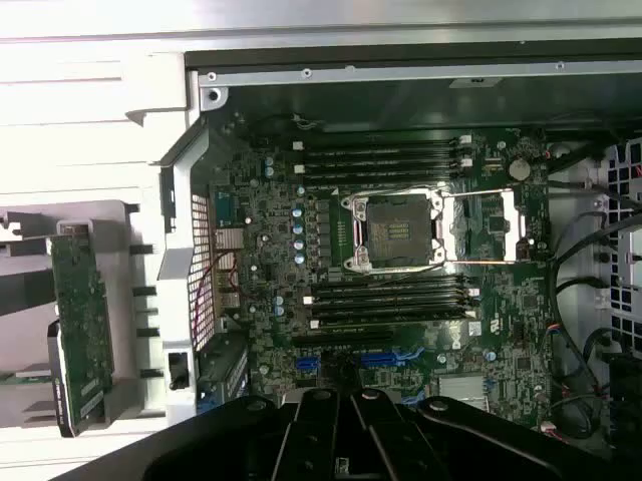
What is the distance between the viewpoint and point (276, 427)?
0.098 meters

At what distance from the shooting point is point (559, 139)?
0.372m

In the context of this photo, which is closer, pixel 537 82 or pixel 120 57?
pixel 537 82

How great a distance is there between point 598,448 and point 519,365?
10.7 cm

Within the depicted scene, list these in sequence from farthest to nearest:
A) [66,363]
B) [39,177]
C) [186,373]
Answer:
[39,177]
[66,363]
[186,373]

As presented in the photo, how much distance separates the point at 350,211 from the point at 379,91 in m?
0.137

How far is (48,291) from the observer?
34.9 centimetres

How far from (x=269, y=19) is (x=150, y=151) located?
0.753 feet

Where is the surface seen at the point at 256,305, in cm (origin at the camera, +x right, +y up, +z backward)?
(-5.8, -5.4, -35.8)

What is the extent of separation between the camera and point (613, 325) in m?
0.363

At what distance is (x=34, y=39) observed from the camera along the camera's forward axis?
36.4 cm

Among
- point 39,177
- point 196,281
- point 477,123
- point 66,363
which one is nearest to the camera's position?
point 196,281

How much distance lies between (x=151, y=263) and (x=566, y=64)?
355mm

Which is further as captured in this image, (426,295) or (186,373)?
(426,295)

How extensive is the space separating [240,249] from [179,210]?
112mm

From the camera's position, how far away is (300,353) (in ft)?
1.187

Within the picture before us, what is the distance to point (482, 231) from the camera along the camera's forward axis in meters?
0.364

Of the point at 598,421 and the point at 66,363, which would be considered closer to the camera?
the point at 66,363

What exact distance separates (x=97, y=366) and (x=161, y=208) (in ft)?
0.634

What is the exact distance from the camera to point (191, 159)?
22.1cm

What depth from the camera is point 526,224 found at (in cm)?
36.5

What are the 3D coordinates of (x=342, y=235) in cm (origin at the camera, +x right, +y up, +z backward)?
(2.0, 0.8, -35.8)

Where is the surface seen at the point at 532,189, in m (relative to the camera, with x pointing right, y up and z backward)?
(0.197, 0.051, -0.364)
